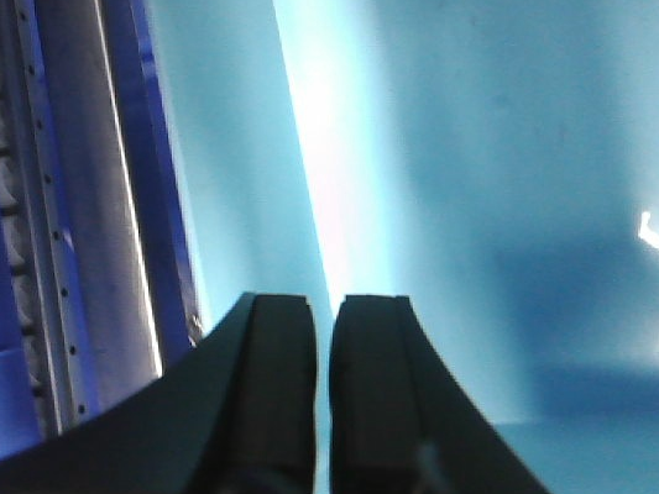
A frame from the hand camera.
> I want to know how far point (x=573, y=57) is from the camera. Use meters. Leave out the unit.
0.219
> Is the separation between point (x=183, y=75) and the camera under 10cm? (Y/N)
N.
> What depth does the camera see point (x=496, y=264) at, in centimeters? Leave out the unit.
22.7
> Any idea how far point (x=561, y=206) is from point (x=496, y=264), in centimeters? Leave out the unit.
3.1
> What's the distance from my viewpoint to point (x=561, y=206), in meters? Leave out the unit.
0.223
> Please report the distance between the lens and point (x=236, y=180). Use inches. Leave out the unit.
7.4
